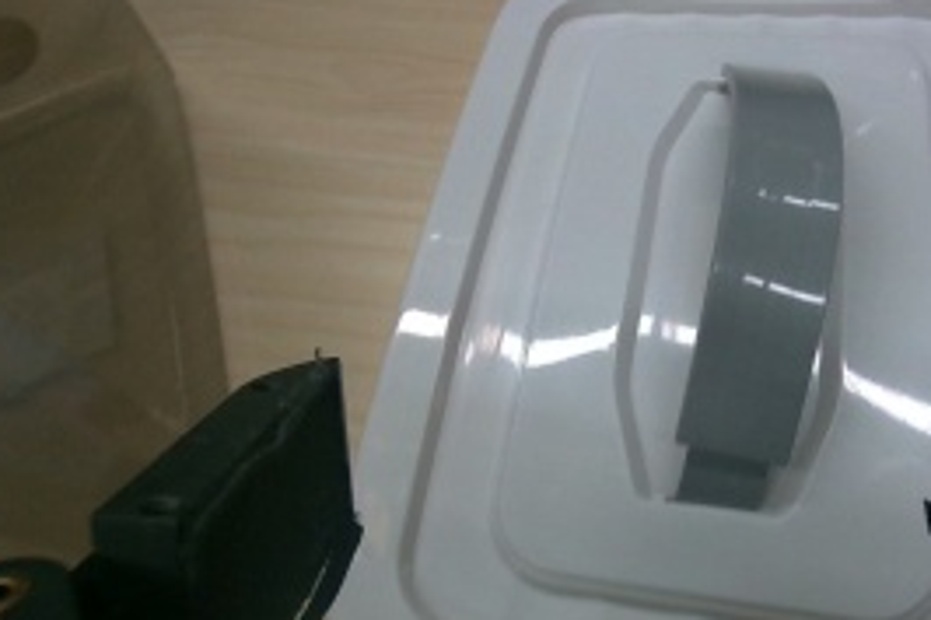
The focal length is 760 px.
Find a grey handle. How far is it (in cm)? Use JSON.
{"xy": [768, 320], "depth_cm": 15.6}
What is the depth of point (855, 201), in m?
0.208
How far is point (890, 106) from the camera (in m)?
0.221
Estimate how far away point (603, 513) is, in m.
0.181
